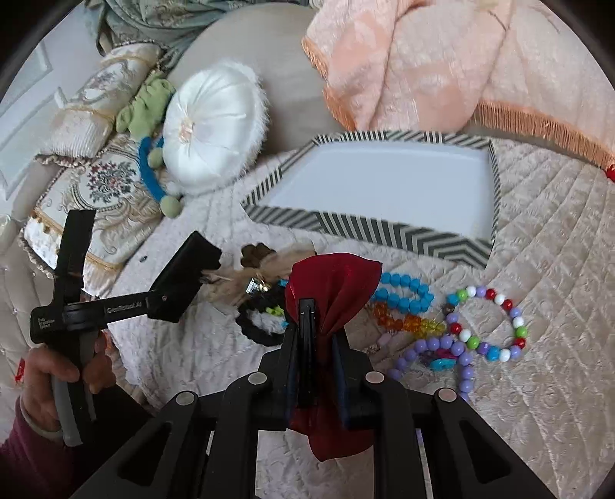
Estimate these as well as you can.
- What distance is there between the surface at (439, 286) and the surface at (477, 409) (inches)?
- 4.3 inches
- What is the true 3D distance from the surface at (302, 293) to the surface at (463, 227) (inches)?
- 7.6 inches
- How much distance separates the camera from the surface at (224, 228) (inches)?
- 15.4 inches
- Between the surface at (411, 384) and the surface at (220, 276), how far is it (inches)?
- 7.4 inches
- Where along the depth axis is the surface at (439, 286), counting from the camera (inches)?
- 7.2 inches
